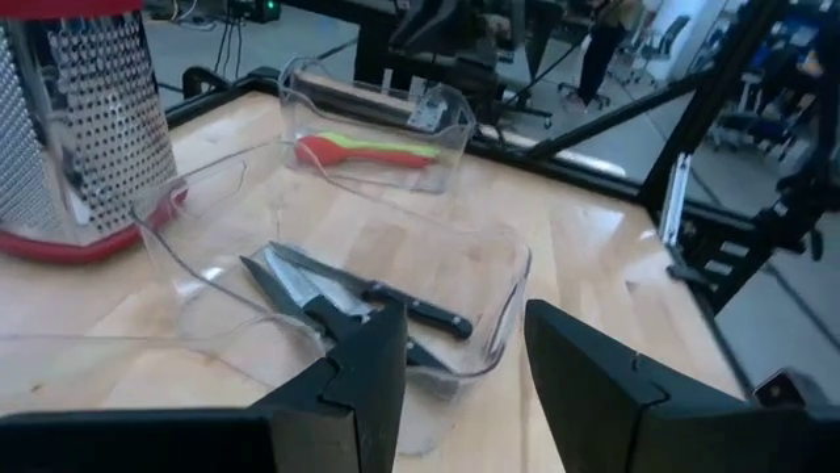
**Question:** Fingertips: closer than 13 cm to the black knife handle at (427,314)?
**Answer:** no

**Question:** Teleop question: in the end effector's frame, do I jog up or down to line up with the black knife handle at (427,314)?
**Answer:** down

